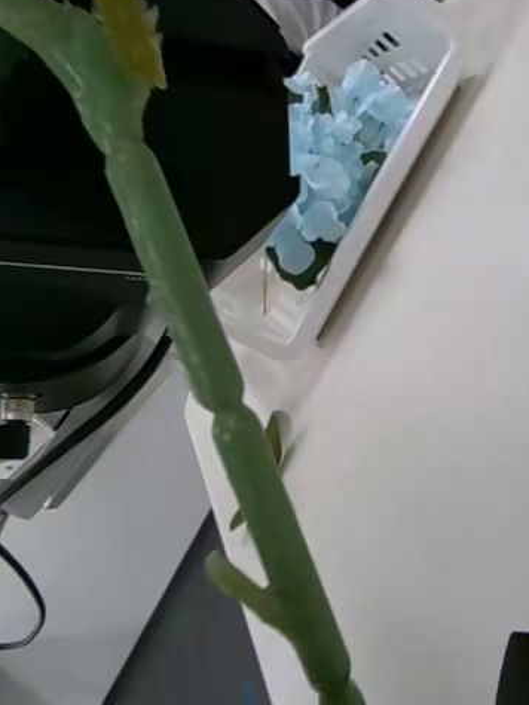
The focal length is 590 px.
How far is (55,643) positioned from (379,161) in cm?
280.5

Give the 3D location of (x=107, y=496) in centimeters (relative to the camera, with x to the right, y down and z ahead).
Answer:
(-69.5, 63.6, 254.1)

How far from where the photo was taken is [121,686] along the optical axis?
2.745 meters

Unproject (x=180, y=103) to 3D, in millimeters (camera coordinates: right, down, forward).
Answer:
(-16, -48, 112)

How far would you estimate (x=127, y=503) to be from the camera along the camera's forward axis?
2.581 m

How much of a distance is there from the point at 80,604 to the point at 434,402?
8.814ft

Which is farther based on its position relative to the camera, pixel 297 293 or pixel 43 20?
pixel 297 293

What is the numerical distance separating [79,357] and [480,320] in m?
0.316

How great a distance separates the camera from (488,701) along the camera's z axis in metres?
0.275

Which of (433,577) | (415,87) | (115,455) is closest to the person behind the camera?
(433,577)

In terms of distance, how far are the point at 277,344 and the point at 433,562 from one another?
296 mm

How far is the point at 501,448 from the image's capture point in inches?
13.31

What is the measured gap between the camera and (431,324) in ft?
1.495

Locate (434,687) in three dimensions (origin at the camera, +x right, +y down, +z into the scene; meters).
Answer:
(0.088, 0.174, 0.304)

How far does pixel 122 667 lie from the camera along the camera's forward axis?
281.8 centimetres

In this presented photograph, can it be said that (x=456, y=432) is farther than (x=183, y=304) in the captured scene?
Yes

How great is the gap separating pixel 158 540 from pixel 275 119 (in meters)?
2.763

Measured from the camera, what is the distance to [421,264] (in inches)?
20.08

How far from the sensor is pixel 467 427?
1.214ft

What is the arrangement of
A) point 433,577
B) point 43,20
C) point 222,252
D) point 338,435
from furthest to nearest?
1. point 338,435
2. point 433,577
3. point 222,252
4. point 43,20

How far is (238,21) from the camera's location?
0.390ft

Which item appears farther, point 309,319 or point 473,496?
point 309,319

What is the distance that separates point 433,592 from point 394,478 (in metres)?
0.092
